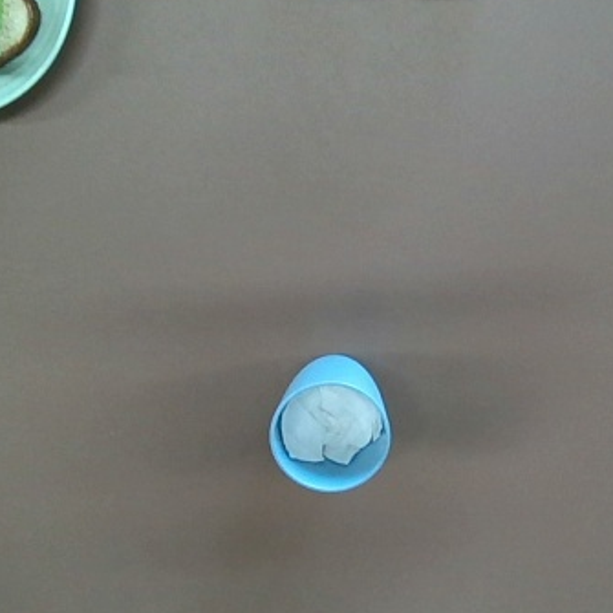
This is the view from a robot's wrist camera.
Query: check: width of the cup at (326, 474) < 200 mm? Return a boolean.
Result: True
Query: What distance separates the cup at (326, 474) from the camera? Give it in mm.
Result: About 492 mm.
